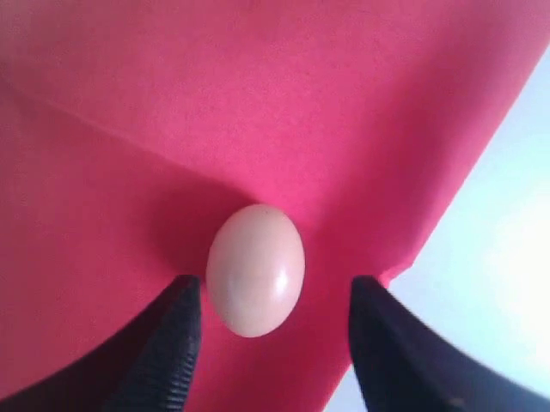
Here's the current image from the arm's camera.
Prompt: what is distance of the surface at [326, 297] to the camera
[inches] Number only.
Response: 8.4

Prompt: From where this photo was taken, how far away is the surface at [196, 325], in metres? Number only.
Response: 0.113

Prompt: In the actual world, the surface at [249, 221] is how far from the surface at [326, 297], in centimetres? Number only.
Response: 6.7

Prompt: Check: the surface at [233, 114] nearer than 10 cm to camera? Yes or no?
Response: No

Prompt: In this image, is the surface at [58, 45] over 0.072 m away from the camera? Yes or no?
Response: Yes

